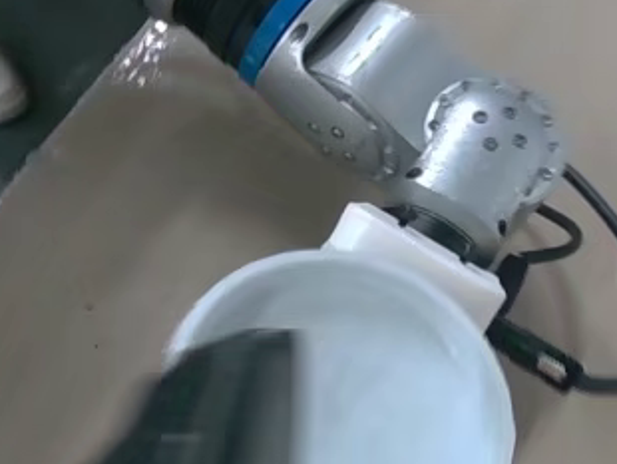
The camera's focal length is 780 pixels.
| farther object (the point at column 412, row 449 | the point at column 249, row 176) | point at column 249, row 176 |
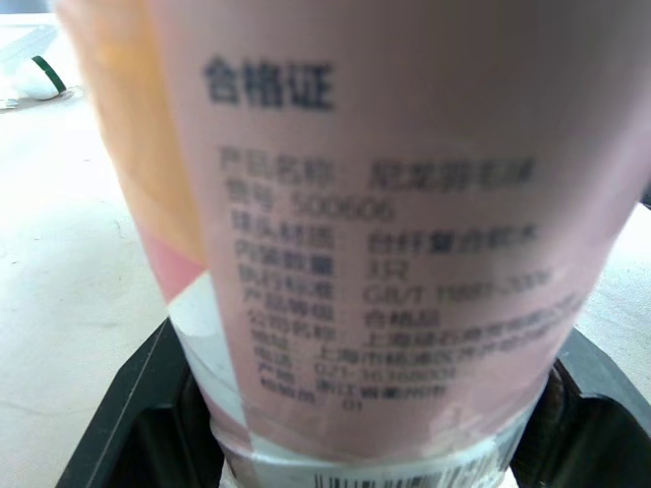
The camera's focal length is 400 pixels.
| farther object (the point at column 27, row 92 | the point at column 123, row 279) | point at column 27, row 92 |
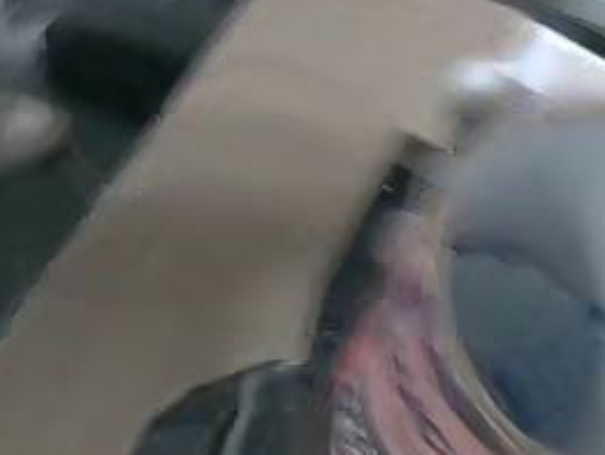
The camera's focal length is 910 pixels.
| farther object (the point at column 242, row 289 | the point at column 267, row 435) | point at column 242, row 289 |
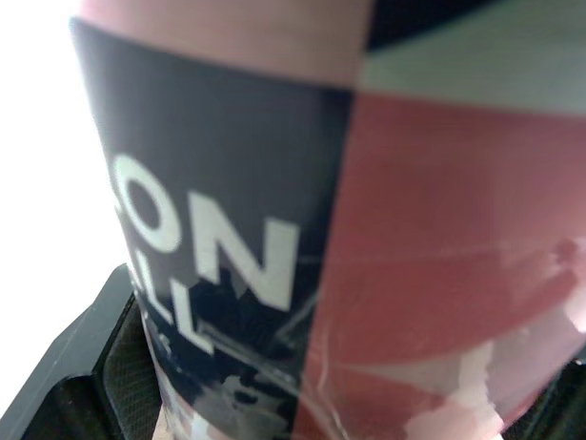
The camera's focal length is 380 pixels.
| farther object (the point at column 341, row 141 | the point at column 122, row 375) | point at column 122, row 375 |
